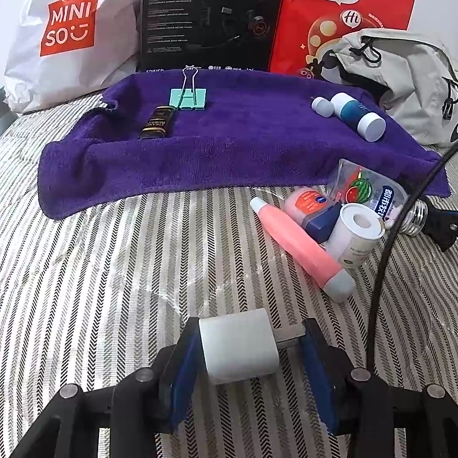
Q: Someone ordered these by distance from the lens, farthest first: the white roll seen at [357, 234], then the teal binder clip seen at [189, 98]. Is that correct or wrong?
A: wrong
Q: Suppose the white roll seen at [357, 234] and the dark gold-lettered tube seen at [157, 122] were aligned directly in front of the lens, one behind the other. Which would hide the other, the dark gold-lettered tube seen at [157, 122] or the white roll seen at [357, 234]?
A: the white roll
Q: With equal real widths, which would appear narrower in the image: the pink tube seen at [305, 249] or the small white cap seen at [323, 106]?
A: the small white cap
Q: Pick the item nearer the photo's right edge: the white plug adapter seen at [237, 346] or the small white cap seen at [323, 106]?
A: the small white cap
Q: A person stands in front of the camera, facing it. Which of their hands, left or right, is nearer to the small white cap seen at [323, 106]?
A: left
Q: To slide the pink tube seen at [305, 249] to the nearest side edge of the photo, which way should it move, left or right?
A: right
